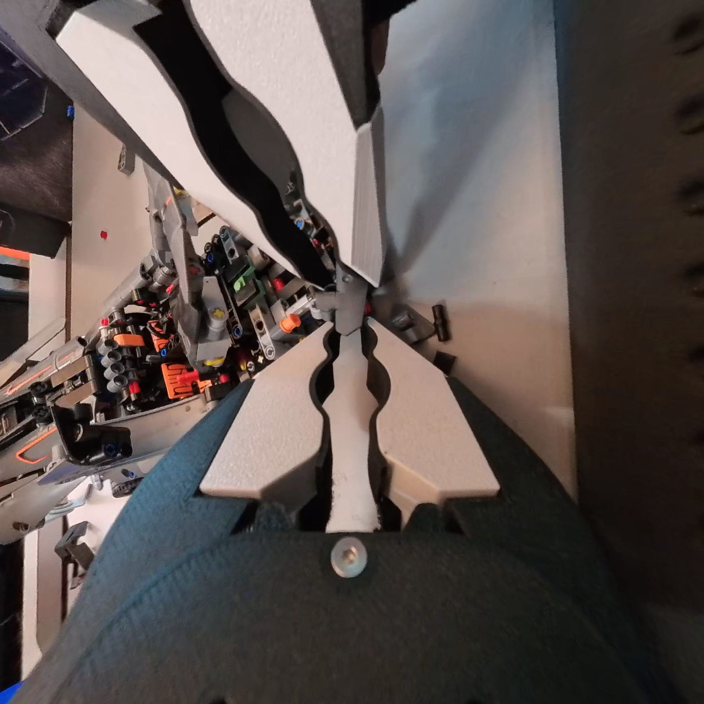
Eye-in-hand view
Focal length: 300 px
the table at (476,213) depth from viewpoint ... 12.7 centimetres
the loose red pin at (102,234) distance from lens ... 31.7 centimetres
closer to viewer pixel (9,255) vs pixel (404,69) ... Pixel (404,69)
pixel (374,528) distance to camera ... 14.8 centimetres
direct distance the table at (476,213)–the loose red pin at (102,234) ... 37.9 centimetres
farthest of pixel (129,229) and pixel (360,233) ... Pixel (129,229)
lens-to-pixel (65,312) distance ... 37.7 centimetres
